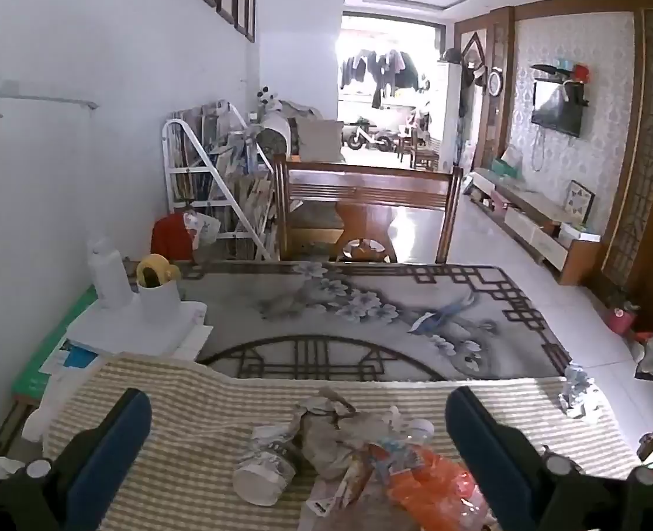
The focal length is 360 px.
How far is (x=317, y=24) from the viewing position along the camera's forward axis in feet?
9.914

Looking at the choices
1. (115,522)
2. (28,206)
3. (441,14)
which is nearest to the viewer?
(115,522)

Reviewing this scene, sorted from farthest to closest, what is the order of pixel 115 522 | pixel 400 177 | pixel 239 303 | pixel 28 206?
pixel 400 177 > pixel 239 303 > pixel 28 206 > pixel 115 522

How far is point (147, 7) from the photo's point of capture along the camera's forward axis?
734 mm

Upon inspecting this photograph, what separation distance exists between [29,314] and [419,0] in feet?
17.000

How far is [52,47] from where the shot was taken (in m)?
0.402

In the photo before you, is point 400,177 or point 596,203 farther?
point 596,203

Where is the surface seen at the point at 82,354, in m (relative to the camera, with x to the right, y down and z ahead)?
(-0.361, 0.128, 0.432)

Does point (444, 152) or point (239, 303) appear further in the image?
point (444, 152)

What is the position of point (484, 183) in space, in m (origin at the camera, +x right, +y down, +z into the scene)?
(1.723, -0.897, 3.577)

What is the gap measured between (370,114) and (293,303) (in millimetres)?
5312

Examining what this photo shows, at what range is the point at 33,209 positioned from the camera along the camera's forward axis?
0.436 meters

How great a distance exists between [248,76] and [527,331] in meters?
2.893

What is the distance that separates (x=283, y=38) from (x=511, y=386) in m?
3.615

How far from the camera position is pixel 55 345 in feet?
1.477

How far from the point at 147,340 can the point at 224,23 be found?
1959 mm

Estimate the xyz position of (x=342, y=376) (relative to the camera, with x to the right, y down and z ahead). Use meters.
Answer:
(0.023, 0.153, 0.480)

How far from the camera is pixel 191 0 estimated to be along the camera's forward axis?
1.078 metres

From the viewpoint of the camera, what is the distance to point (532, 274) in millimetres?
2462

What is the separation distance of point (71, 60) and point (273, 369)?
679mm

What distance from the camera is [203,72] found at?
4.569 ft

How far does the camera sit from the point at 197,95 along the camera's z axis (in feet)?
4.448
